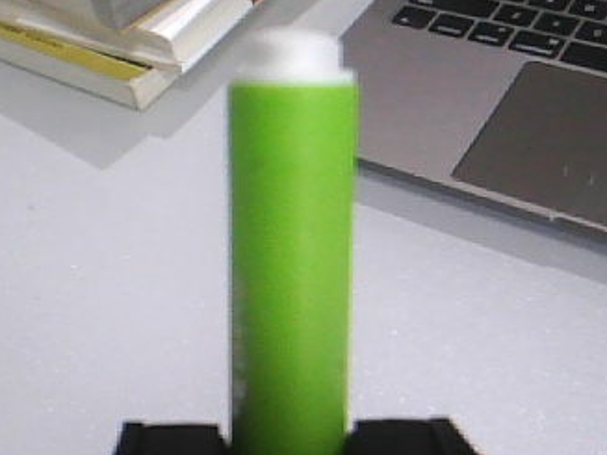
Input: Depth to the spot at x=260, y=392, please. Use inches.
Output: 4 in
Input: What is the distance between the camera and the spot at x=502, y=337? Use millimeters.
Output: 311 mm
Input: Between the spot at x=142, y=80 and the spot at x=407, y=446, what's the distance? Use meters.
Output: 0.32 m
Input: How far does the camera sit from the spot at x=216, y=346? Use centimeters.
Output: 32 cm
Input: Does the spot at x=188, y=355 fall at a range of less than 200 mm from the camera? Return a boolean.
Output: false
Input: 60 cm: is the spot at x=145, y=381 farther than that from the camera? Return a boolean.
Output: false
